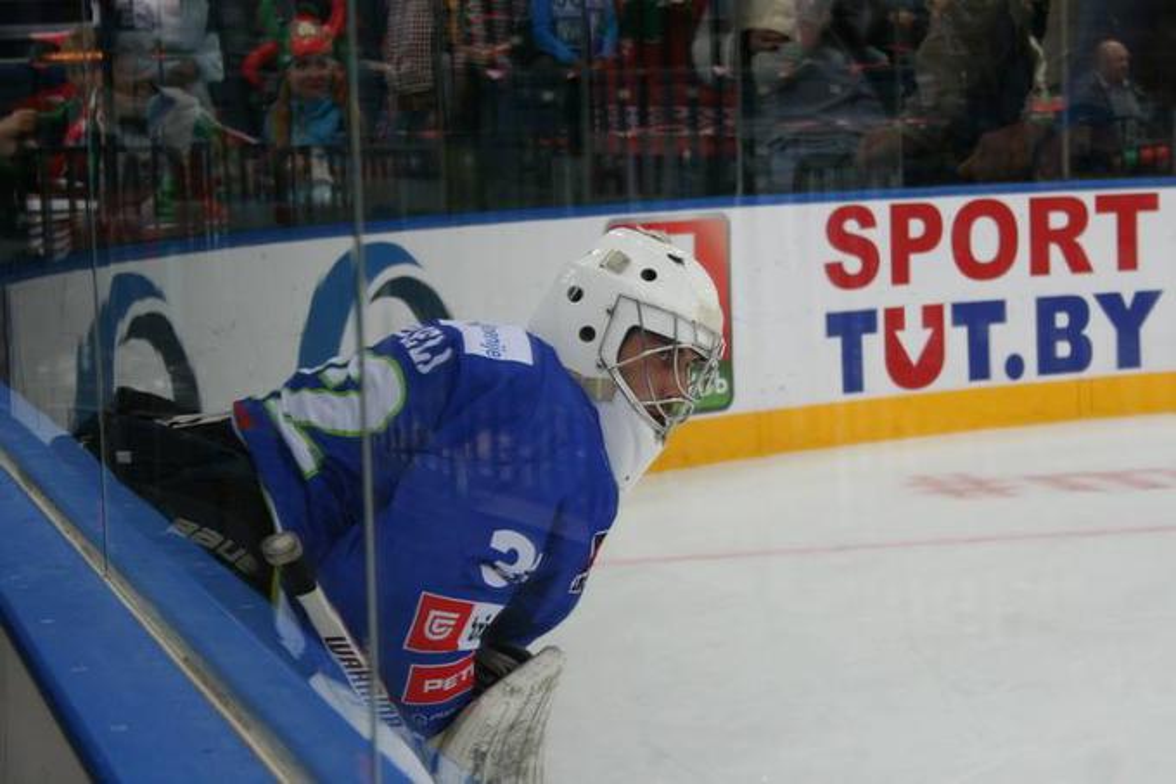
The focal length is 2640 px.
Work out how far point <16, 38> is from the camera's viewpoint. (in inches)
209.1 in
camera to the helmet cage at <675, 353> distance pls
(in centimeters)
414.2 cm
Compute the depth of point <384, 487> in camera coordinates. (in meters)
2.563 m
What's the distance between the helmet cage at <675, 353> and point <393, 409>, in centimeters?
161.8 cm
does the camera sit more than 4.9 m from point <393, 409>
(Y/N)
N
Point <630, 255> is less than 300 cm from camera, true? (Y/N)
N
